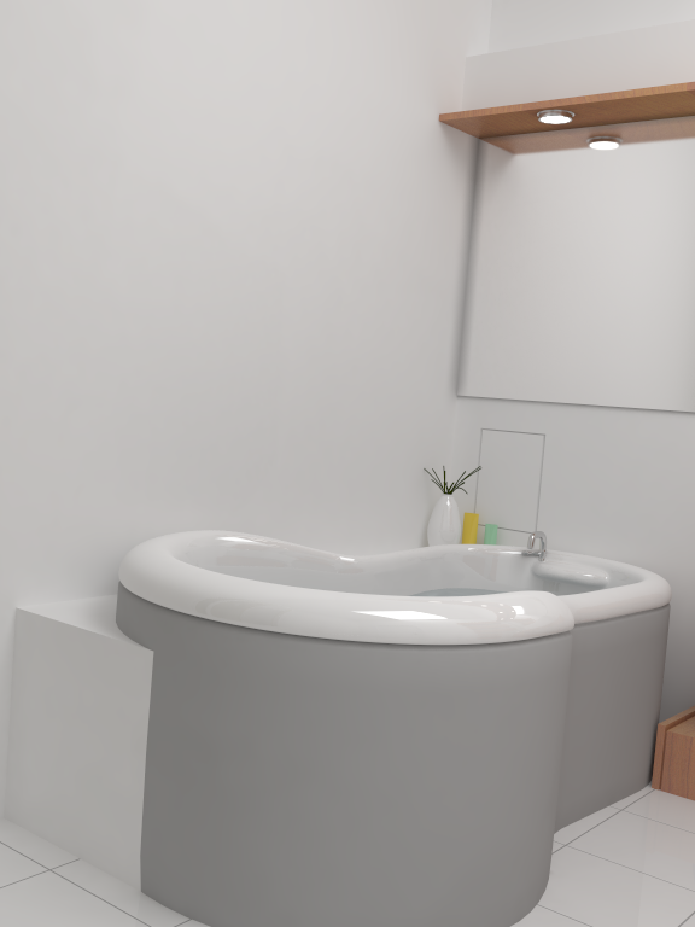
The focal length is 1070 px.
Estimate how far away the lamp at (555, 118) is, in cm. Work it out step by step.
Edges: (537, 117), (573, 117)
Physical size ≈ 11.2 cm
Size in pixels = 573 - 537 = 36 px
Depth = focal length · physical size / size in pixels = 1070 · 11.2 / 36 = 332.9 cm
